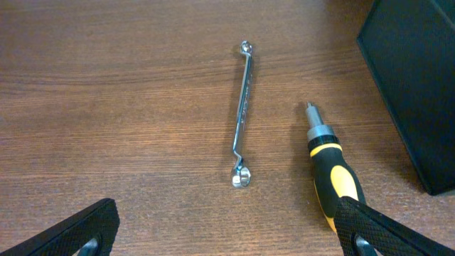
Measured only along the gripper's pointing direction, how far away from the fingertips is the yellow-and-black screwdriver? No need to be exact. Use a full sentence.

The approach depth from the fingertips to the yellow-and-black screwdriver is about 5 cm.

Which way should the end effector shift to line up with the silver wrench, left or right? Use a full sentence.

From the hand's current position, the silver wrench is to the right.

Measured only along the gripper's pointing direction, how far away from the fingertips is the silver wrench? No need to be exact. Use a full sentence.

Only counting the approach direction, the silver wrench is forward of the fingertip plane by 9 cm.

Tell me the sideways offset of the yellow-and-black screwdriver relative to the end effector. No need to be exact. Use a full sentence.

With respect to the gripper tips, the lateral displacement of the yellow-and-black screwdriver is 8 cm to the right.

